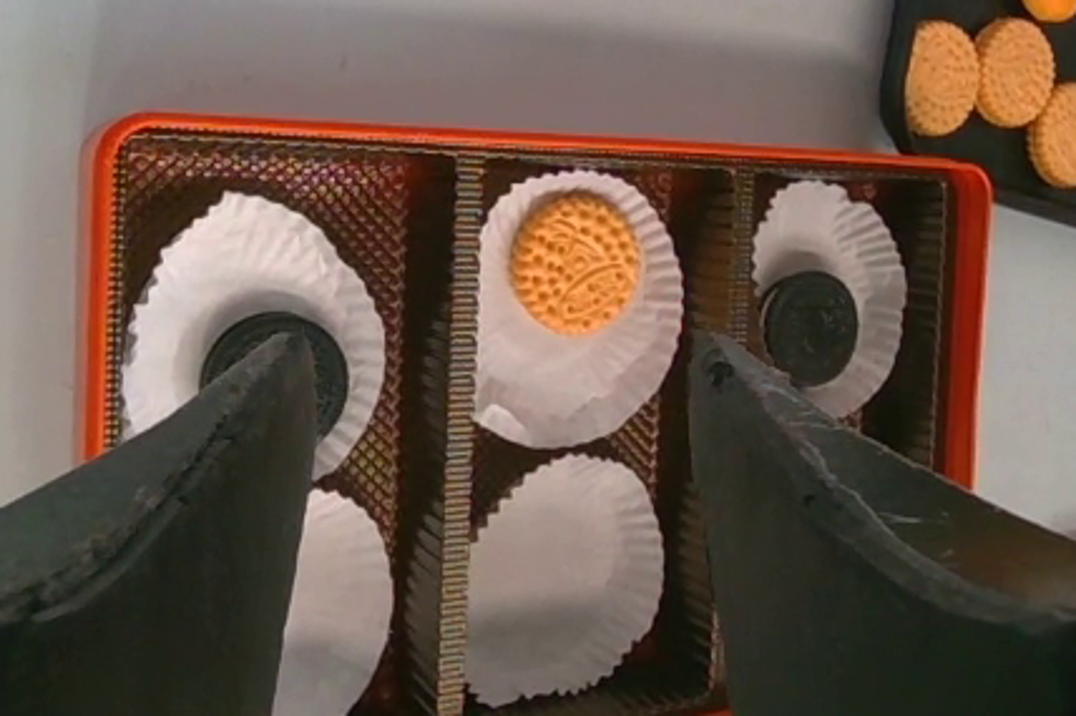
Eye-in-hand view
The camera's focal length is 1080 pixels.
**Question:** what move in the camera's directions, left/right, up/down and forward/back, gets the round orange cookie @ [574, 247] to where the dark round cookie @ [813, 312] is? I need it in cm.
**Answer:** 9.8 to the right / 2.7 down / 4.9 forward

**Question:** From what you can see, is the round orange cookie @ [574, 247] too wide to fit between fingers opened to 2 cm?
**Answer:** Yep.

